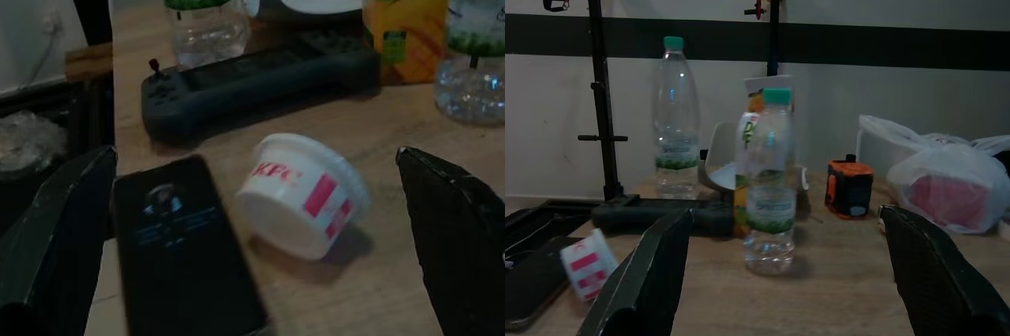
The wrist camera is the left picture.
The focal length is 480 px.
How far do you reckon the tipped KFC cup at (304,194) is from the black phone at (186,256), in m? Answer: Roughly 0.080 m.
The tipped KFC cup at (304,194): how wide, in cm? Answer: The tipped KFC cup at (304,194): about 6.0 cm.
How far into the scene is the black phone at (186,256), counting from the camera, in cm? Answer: About 26.7 cm from the camera.
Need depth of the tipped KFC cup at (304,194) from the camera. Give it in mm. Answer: The depth is 238 mm.
